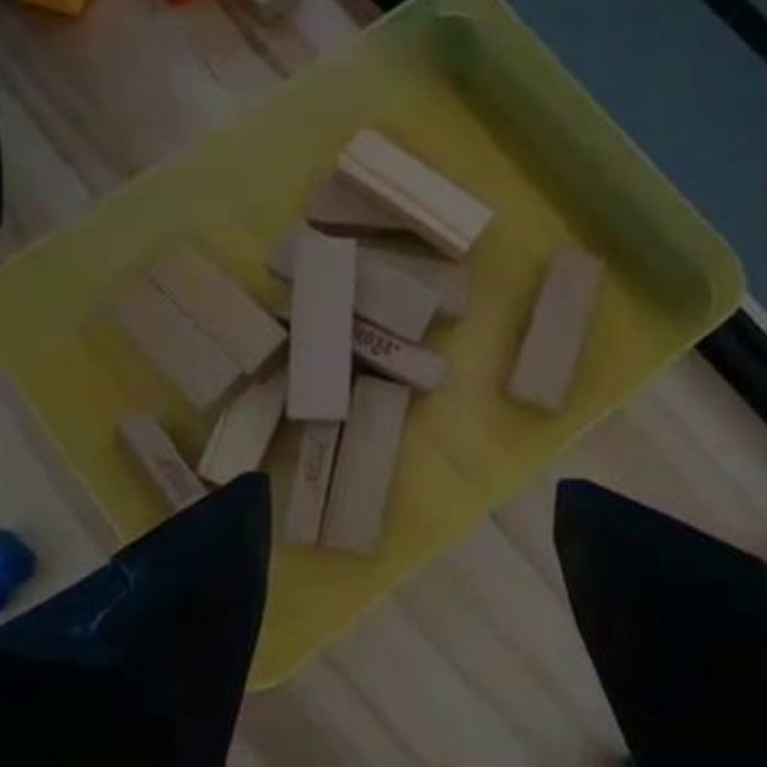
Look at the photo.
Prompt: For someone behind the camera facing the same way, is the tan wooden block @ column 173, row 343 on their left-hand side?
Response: yes

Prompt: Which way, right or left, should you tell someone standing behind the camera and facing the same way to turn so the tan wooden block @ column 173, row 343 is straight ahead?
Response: left

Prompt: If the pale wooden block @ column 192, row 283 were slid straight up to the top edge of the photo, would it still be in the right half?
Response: no

